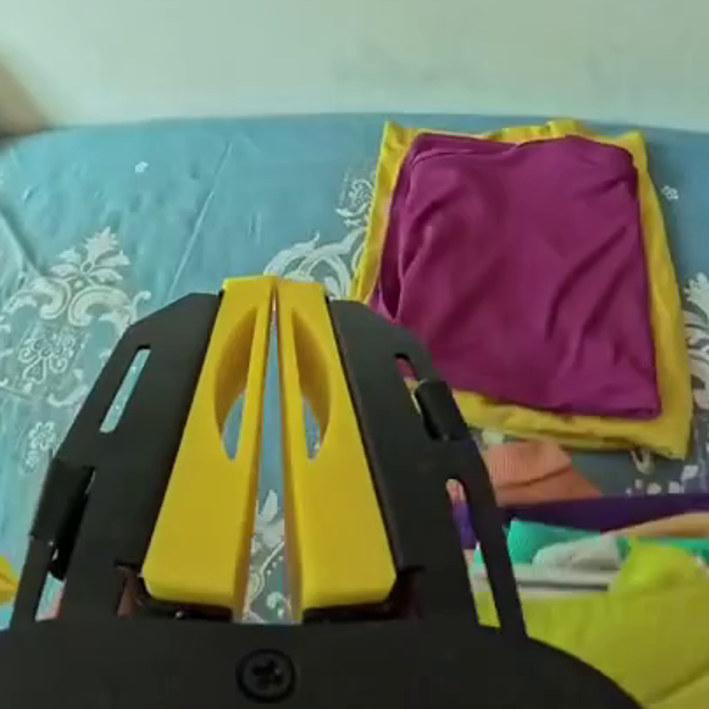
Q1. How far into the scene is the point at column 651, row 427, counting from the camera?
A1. 13.4 inches.

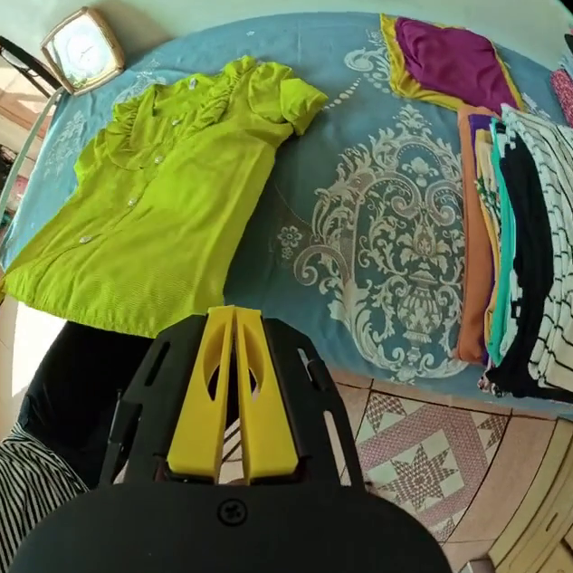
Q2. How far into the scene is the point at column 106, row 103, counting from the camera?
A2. 22.3 inches.

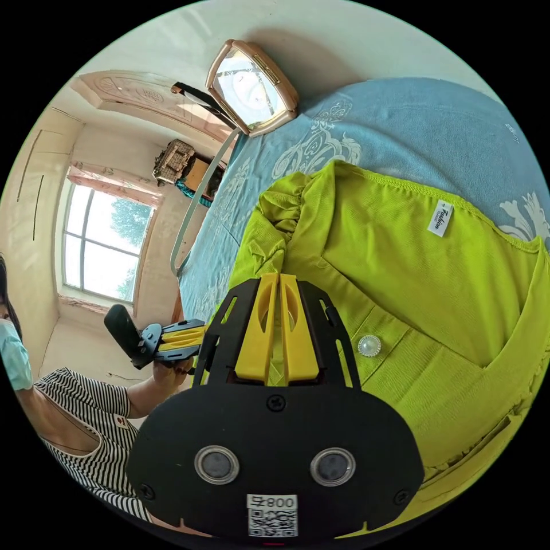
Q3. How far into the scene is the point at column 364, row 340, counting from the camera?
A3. 4.4 inches.

